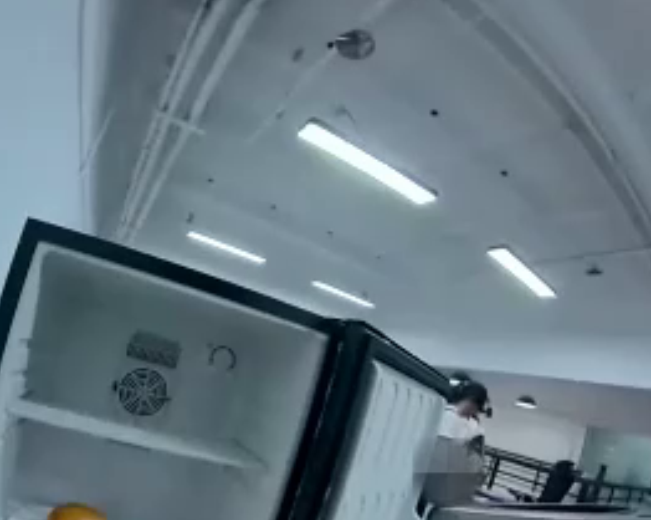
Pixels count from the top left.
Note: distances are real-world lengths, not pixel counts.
Query: Tell me the distance between pixel column 269, row 459 and pixel column 63, row 128. No need to be exact. Write numbers in words.
Result: Fifty-eight inches.
Query: In the actual world, pixel column 162, row 352 is how far from pixel column 43, row 70? No need to be exact. Write numbers in words.
Result: Thirty-six inches.
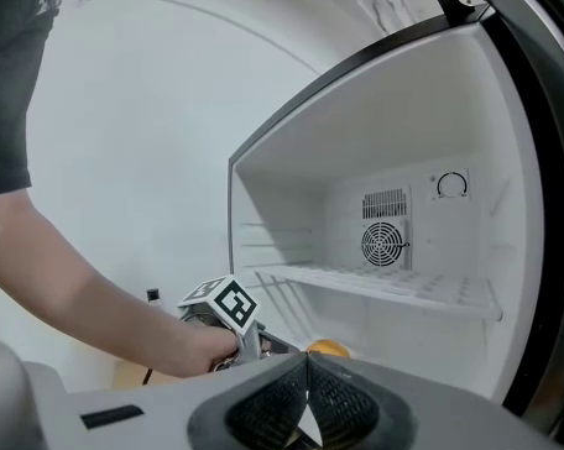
Query: Tell me the distance between pixel column 238, row 305 and pixel column 184, row 313. No need to be exact. Write numbers in words.
Result: Three inches.
Query: In the actual world, pixel column 261, row 387 is how far from pixel column 450, row 114? No need to be exact. Write numbers in words.
Result: Eleven inches.
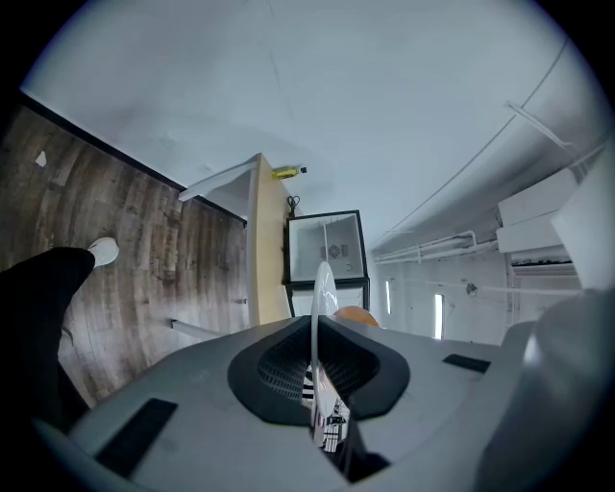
Query: Tell me the distance between pixel column 254, row 170 and pixel column 263, row 242. No need to be exact. Write numbers in words.
Result: Fourteen inches.
Query: In the actual world, pixel column 247, row 149 is how far from pixel column 222, row 307? No need to be exact. Write numbers in words.
Result: Forty-nine inches.
